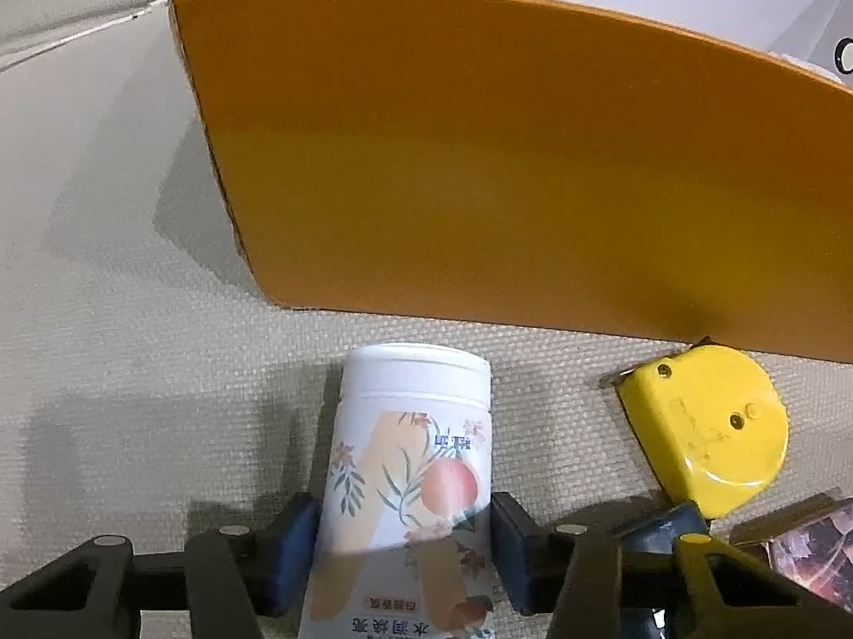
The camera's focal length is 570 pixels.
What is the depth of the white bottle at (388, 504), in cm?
14.2
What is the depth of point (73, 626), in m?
0.062
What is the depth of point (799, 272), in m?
0.137
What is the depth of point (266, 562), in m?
0.102
